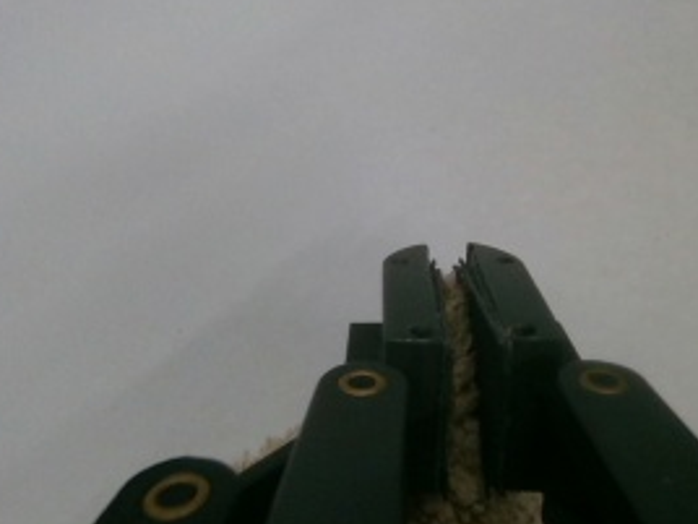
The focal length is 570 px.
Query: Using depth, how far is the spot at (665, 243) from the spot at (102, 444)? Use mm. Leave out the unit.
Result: 151
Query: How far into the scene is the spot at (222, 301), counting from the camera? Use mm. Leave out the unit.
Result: 144
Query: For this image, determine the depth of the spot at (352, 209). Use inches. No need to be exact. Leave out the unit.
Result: 6
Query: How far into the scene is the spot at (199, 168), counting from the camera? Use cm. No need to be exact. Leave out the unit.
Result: 16
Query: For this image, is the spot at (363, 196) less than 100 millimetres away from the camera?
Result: no
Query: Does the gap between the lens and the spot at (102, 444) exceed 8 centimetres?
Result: yes
